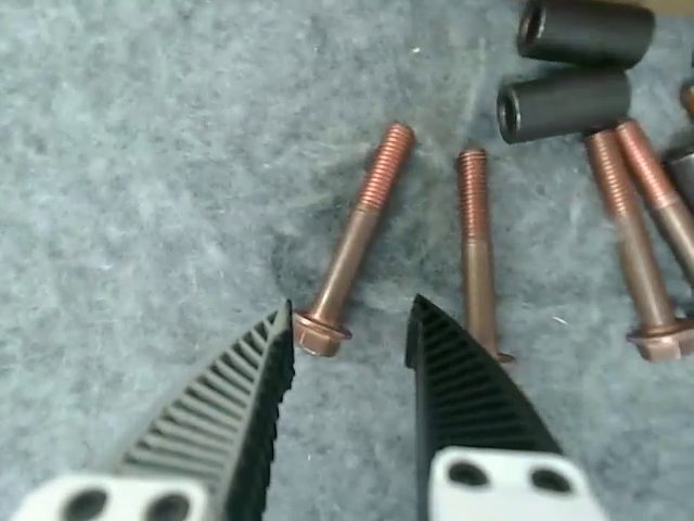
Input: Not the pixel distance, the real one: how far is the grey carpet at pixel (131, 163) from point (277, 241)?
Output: about 48 mm
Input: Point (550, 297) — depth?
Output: about 152 mm
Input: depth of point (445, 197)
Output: about 150 mm
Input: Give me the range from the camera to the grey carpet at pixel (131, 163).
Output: about 147 mm
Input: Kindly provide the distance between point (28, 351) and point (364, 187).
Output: about 114 mm
